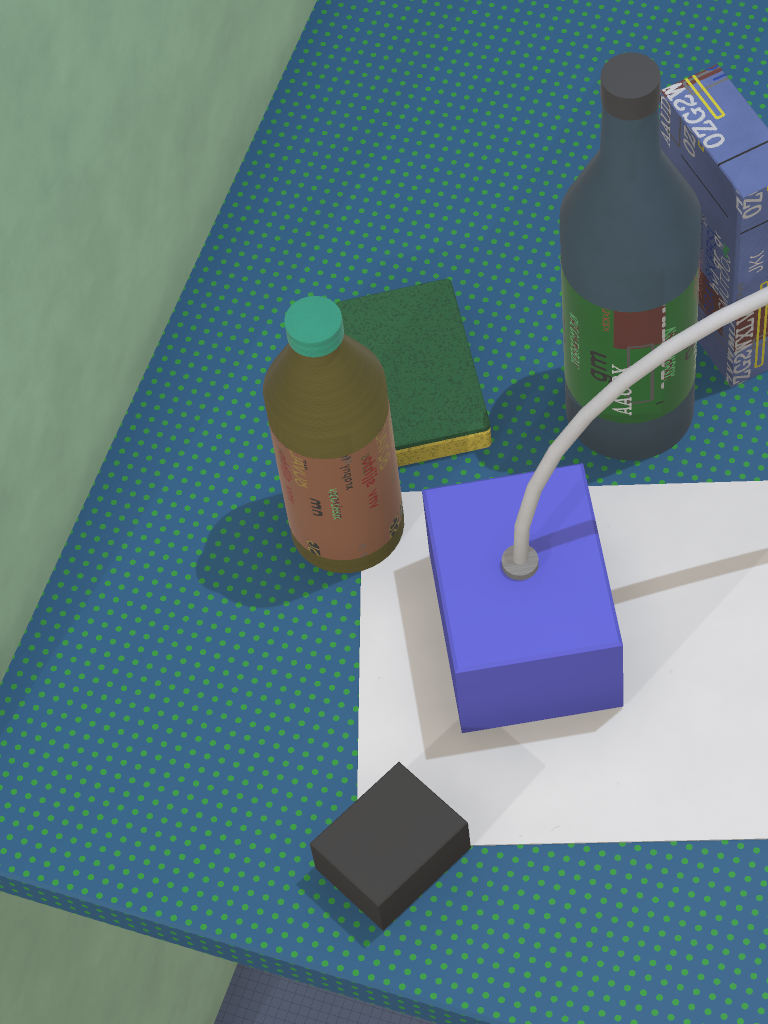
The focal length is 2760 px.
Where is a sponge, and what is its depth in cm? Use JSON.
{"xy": [423, 369], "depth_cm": 163.3}
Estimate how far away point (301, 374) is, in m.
1.451
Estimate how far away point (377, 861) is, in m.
1.459
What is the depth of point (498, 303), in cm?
168.4
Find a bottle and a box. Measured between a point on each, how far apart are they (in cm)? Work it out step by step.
Bottle: at (333, 442), depth: about 147.3 cm
Box: at (391, 845), depth: about 146.3 cm
Gap across the image: about 21.6 cm
Depth gap = 147.3 - 146.3 = 1.0 cm
Straight-line distance = sqrt(gap across the image^2 + depth gap^2) = sqrt(21.6^2 + 1.0^2) = 21.6 cm
